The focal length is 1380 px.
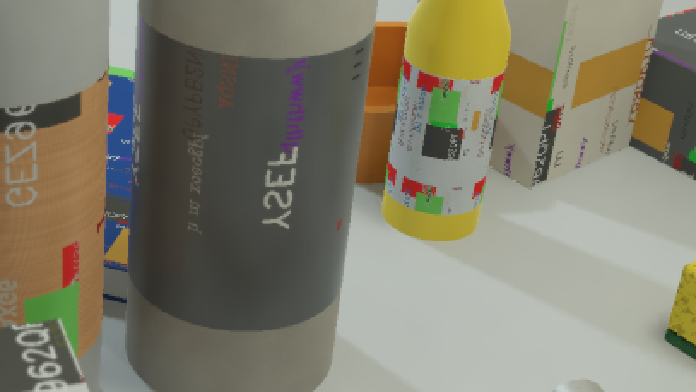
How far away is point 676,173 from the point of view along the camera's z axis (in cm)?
76.3

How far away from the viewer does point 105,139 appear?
476mm

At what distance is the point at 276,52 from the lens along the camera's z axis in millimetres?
470

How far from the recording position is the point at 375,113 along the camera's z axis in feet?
2.287

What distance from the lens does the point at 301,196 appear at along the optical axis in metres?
0.506

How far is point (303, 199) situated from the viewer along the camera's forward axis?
1.663ft

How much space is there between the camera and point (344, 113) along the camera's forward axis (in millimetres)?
501

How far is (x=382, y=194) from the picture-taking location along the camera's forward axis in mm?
710

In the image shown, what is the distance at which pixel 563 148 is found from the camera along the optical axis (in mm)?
735
